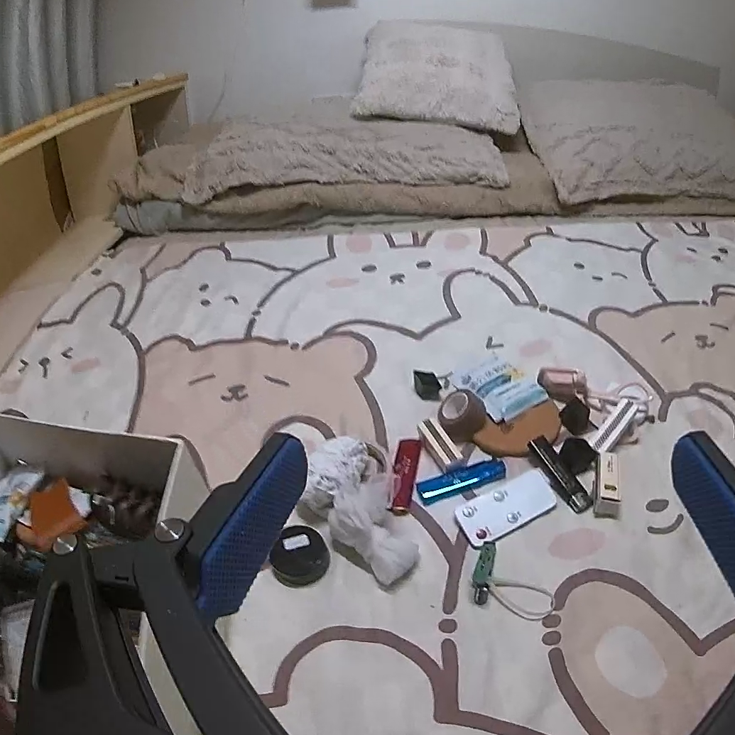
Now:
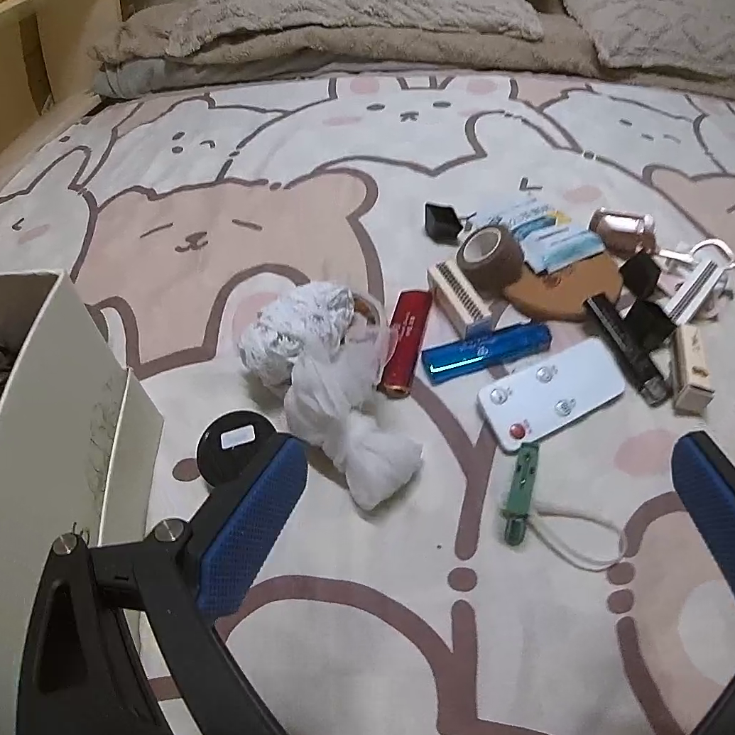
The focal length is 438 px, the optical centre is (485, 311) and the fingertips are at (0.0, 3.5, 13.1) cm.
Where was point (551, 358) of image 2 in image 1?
[505, 484]
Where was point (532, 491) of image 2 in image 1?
[491, 571]
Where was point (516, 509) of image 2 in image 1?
[482, 582]
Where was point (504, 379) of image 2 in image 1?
[472, 500]
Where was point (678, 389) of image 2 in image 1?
[596, 500]
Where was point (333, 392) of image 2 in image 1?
[361, 513]
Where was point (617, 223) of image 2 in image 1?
[557, 377]
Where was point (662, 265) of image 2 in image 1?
[594, 405]
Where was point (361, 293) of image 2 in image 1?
[371, 442]
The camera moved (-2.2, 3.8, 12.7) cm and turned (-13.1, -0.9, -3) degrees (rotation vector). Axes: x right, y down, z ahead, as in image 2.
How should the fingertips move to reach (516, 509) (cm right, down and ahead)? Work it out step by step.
Match in image 1: (482, 582)
Lens distortion: too large to triangulate
Depth ≈ 19.0 cm
Right of the camera ≈ 1.5 cm
Down from the camera ≈ 9.3 cm
From the fingertips = (right, down, depth) - fingertips = (1.5, 9.3, 19.0) - (0.0, 3.5, 13.1) = (1.5, 5.8, 5.9) cm
Between the fingers? no
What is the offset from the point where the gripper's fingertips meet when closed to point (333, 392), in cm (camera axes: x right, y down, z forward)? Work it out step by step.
Match in image 1: (361, 513)
Lens distortion: too large to triangulate
Depth ≈ 19.2 cm
Right of the camera ≈ -7.0 cm
Down from the camera ≈ 3.7 cm
From the fingertips = (right, down, depth) - fingertips = (-7.0, 3.7, 19.2) - (0.0, 3.5, 13.1) = (-7.0, 0.2, 6.1) cm
Between the fingers? no
